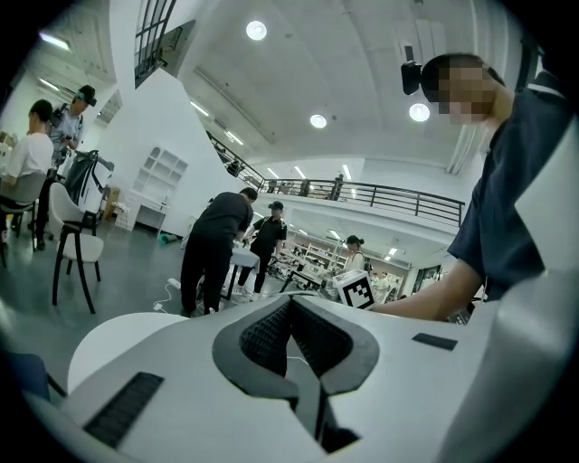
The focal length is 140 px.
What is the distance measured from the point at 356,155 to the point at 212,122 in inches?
352.86

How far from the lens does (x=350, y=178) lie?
7533mm

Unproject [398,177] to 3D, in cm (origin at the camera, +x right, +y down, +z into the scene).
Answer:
(397.6, -193.1, 413.2)

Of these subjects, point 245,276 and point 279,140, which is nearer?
point 245,276

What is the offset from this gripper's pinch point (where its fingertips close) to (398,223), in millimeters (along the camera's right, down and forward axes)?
(3262, -233, 3439)

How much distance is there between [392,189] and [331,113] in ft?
12.958

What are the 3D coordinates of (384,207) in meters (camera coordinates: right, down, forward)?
(3.217, -0.770, 4.185)

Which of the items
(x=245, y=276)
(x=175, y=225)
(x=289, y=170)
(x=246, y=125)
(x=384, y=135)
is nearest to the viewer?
(x=245, y=276)

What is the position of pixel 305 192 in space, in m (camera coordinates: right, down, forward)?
(0.681, -1.794, 6.369)

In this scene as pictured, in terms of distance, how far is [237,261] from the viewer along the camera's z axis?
5.398 ft

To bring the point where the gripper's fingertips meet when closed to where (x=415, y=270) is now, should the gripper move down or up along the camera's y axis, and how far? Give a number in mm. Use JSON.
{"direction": "down", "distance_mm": 2614}

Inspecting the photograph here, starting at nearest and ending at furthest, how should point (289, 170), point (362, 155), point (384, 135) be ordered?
point (384, 135) → point (362, 155) → point (289, 170)

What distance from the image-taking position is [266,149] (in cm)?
843.5

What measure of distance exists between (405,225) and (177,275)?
18.384 feet

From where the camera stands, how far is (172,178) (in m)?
2.790

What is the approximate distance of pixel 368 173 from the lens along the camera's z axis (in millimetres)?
4841

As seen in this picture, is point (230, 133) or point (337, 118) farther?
point (230, 133)

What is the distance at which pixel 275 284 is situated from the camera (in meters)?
3.987

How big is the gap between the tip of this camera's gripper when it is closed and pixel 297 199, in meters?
5.669

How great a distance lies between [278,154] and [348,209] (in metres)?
6.519

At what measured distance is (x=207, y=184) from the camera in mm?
3801

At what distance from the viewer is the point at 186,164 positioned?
2997 millimetres

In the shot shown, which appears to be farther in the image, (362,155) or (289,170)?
(289,170)

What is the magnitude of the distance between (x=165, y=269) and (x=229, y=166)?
6.107 m

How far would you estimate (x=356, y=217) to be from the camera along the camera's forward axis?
14.070 feet

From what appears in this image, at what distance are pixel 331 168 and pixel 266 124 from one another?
14.655 ft

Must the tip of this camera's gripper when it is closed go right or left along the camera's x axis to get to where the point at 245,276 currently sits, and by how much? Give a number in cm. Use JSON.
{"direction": "left", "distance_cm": 89.1}
